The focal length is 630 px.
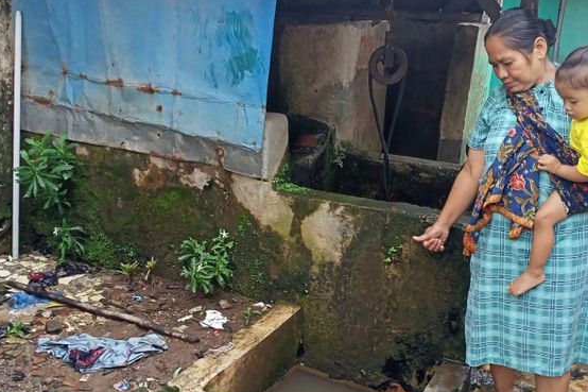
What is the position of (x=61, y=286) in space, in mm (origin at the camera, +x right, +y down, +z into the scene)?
(-1771, 687, 4809)

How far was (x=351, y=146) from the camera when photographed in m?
5.84

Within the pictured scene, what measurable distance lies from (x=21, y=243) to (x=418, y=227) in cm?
340

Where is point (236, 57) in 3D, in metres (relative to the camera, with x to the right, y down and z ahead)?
(-0.38, -0.91, 4.16)

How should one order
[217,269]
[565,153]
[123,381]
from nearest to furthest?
[565,153]
[123,381]
[217,269]

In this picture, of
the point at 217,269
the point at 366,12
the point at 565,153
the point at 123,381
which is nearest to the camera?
the point at 565,153

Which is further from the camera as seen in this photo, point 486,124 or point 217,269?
point 217,269

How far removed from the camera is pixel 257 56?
4083 mm

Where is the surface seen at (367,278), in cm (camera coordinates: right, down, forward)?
(49, 55, 414)

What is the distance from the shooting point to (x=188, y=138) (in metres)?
4.48

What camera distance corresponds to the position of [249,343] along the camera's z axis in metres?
4.05

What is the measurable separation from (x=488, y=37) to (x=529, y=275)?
1078 mm

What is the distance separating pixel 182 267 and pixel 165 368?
1.08 metres

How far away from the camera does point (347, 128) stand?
578cm

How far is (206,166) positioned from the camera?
4.51 m

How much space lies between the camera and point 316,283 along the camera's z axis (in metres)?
4.33

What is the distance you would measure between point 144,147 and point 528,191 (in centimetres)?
289

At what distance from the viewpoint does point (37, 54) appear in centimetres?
492

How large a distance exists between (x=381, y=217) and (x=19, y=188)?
3.02 meters

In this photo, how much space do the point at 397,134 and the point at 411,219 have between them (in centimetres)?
393

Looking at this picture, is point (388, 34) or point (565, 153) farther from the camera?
point (388, 34)

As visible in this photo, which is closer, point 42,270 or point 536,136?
point 536,136

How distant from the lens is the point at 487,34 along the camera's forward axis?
2.81 metres
